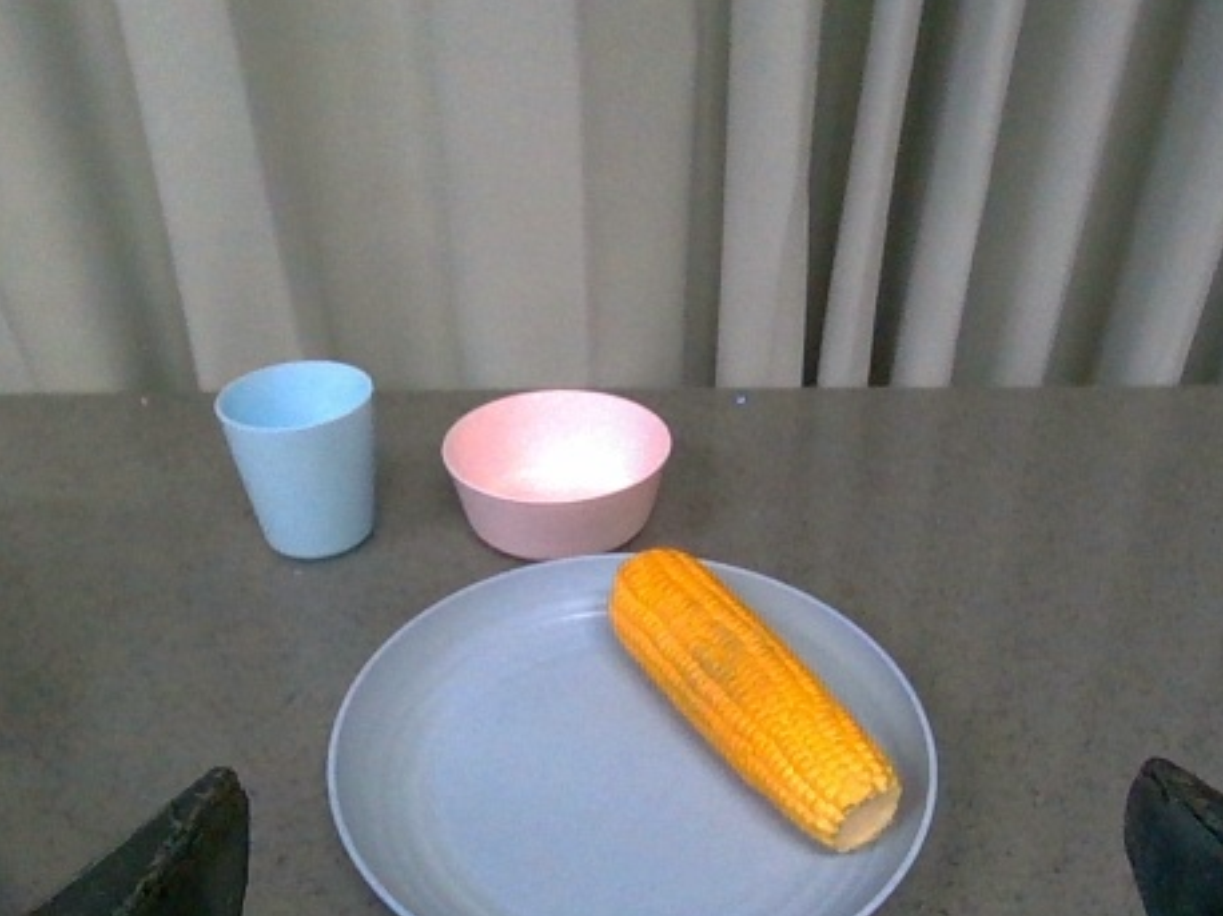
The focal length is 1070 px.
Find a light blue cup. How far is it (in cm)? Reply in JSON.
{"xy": [279, 447], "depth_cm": 51.0}
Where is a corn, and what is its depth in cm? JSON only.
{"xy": [711, 655], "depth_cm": 41.3}
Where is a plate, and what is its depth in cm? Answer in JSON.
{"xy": [538, 815], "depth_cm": 40.2}
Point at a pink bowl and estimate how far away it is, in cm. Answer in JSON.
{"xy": [556, 468], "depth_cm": 61.7}
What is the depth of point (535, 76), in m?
0.600
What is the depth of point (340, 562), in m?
0.559
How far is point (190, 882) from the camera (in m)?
0.085
